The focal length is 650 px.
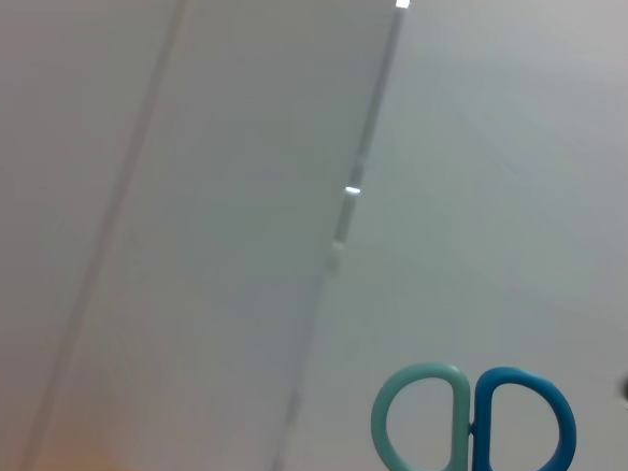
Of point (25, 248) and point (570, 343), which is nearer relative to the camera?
point (25, 248)

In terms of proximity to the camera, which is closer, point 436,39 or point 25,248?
point 25,248

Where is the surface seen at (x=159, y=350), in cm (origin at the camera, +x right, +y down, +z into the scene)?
(-13.7, 10.2, 58.2)

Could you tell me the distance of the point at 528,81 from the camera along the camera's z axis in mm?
816

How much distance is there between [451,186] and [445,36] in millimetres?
201

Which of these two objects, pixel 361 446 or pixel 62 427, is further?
pixel 361 446

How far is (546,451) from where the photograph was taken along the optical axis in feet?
2.440

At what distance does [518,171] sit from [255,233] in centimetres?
34.1

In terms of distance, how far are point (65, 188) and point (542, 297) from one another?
0.553m

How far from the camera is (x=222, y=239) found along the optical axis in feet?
2.078

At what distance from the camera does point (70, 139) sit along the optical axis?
0.450 m

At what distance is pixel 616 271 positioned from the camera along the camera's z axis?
2.482 feet

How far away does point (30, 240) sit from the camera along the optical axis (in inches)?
17.17

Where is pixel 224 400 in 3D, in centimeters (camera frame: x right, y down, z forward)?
(-9.7, 17.8, 70.6)

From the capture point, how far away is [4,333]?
1.419 ft

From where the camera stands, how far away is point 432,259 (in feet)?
2.677

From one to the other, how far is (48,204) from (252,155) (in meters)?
0.245

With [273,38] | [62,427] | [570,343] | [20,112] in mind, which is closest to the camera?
[20,112]

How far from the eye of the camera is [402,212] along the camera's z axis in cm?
83.6

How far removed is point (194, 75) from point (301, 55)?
18.1 cm

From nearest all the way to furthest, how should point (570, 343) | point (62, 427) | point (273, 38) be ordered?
point (62, 427) → point (273, 38) → point (570, 343)

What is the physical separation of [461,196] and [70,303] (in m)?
0.506

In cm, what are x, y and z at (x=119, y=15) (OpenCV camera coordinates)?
(-13.9, -15.7, 47.0)
